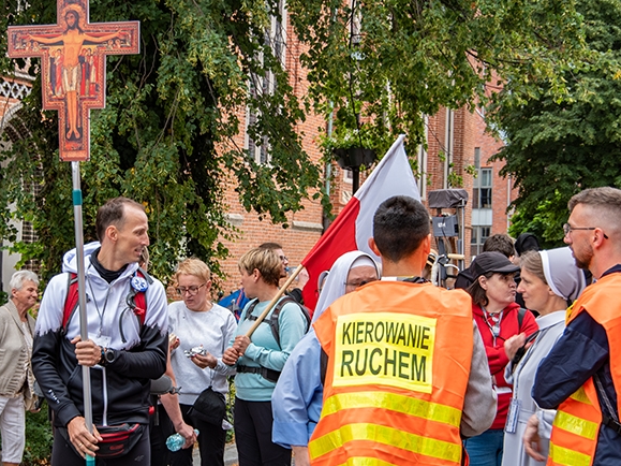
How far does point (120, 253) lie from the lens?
506 cm

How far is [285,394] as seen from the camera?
14.7 feet

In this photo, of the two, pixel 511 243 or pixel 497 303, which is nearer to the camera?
pixel 497 303

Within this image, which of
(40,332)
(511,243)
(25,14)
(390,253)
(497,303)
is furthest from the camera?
(25,14)

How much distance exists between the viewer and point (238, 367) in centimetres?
688

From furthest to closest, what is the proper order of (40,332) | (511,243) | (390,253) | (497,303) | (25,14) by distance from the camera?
(25,14) → (511,243) → (497,303) → (40,332) → (390,253)

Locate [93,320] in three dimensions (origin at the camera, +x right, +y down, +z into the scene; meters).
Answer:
(-1.10, 0.45, 5.00)

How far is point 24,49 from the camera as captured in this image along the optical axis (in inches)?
231

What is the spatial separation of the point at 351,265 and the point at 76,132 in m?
1.90

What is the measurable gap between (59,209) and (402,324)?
7.51 meters

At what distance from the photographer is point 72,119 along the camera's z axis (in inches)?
223

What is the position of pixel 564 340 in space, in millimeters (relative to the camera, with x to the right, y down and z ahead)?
(1071, 456, 4265)

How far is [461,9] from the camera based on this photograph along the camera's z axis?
11.6m

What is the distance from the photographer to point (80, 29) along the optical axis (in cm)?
568

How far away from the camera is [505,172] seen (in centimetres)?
3048

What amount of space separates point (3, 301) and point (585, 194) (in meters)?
7.44

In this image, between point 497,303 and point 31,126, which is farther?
point 31,126

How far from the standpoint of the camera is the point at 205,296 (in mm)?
7486

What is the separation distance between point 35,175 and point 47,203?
0.32 meters

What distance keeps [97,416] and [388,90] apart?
846cm

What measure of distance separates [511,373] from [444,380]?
2307 mm

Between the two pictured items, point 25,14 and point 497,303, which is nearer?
point 497,303

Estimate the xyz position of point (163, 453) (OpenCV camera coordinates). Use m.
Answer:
(-1.04, 1.56, 6.94)
